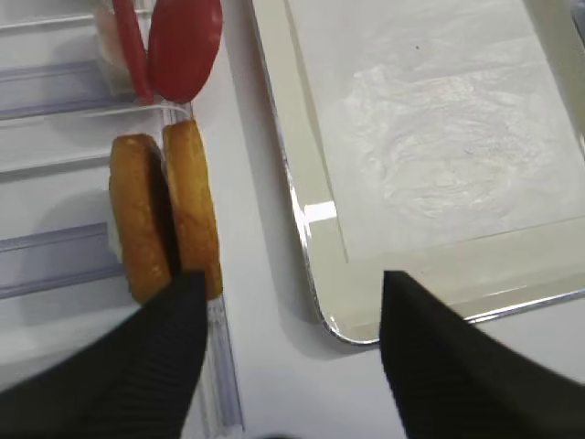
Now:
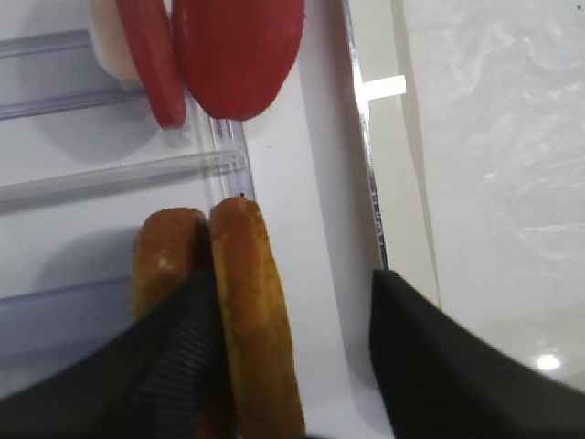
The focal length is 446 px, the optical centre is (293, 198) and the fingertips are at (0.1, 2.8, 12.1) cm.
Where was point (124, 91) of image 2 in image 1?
[112, 98]
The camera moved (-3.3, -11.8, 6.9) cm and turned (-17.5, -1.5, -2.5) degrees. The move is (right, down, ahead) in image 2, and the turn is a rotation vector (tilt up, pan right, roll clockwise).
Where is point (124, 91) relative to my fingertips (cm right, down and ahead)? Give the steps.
Match in image 1: (112, 98)
Lens distortion: small
Corrected for the turn = (112, 98) rotated by (17.5, 1.5, 2.5) degrees = (111, -68)
Shift in y = -68 − 91 = -159 px
Pixels from centre = -68 − 198 = -266 px
Depth = (focal length × move down − pixels from centre × move ahead) / shift = (446 × (-11.8) − (-266) × 6.9) / (-159) = (-5262.8 − (-1835.4)) / (-159) = -3427.4 / (-159) = 21.6 cm
Right of the camera = (x − centre x) × depth / focal length = (124 − 293) × 21.6 / 446 = -8.2 cm
Down from the camera = (y − centre y) × depth / focal length = (91 − 198) × 21.6 / 446 = -5.2 cm
From the fingertips = (right, down, depth) − fingertips = (-8.2, -5.2, 21.6) − (0.1, 2.8, 12.1) = (-8.3, -8.0, 9.5) cm
If I closed now, would that point be between the fingertips? no
